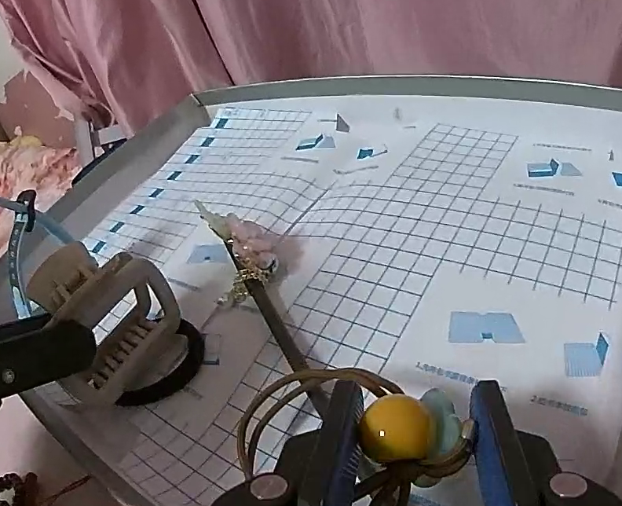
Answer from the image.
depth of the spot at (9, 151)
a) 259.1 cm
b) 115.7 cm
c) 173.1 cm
c
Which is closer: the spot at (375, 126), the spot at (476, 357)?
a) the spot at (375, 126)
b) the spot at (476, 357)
b
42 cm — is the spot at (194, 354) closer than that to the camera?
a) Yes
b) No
a
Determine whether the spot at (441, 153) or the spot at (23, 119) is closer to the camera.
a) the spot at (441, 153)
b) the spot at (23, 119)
a
